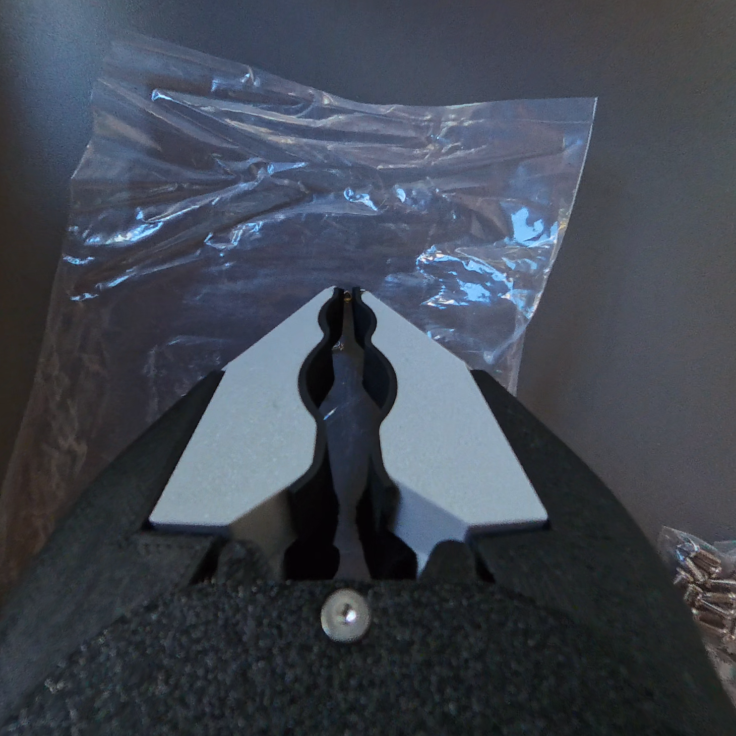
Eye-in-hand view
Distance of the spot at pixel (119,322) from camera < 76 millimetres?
No
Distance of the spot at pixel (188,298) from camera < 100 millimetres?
No
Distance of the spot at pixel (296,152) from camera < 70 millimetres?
No
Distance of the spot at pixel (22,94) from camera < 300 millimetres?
Yes
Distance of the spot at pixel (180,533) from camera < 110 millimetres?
Yes
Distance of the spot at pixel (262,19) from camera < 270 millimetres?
Yes
